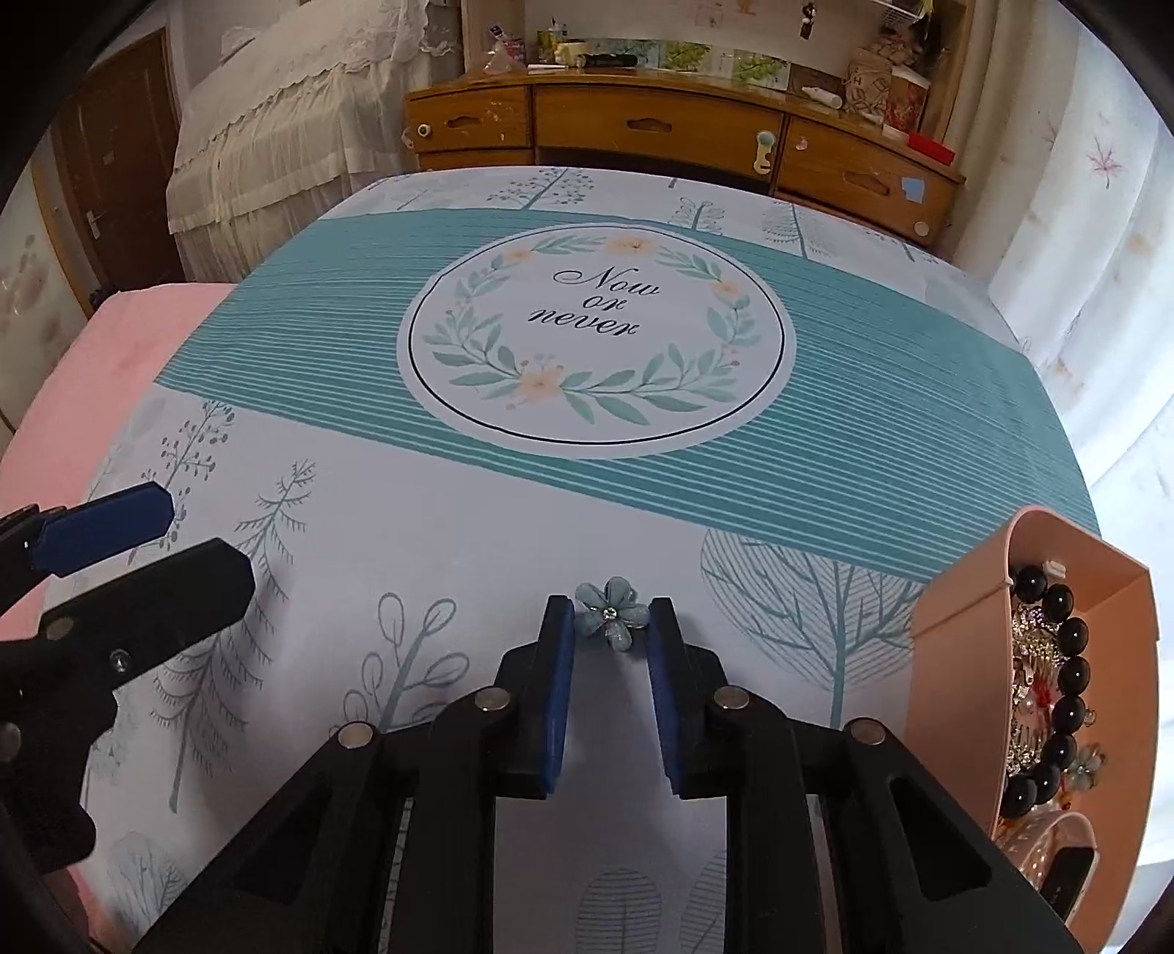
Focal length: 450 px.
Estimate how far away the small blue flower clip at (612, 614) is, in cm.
12.9
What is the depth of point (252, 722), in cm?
10.5
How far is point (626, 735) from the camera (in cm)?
11.3
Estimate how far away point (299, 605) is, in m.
0.129
